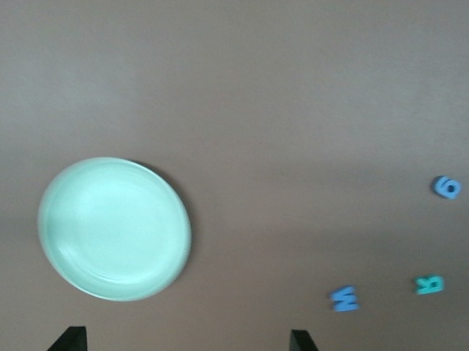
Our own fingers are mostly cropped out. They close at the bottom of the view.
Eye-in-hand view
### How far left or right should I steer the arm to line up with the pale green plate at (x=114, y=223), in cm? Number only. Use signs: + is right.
-12.5

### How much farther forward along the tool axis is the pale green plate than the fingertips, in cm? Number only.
31.8

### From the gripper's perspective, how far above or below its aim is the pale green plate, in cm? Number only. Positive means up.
+2.4

